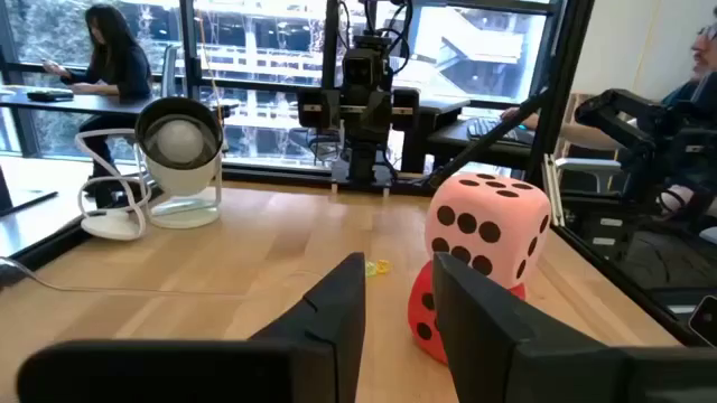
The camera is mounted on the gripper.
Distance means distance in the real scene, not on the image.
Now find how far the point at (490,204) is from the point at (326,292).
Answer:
About 22 cm apart.
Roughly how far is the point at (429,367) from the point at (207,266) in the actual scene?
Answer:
Around 25 cm, point to point.
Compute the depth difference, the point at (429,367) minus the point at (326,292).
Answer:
by 22 cm
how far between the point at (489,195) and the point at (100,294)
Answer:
About 36 cm apart.
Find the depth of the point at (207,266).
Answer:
The point at (207,266) sits about 40 cm away.
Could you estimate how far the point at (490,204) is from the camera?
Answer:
Approximately 27 cm.
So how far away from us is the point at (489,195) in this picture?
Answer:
Roughly 28 cm.
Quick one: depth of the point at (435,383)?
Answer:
The point at (435,383) sits about 28 cm away.
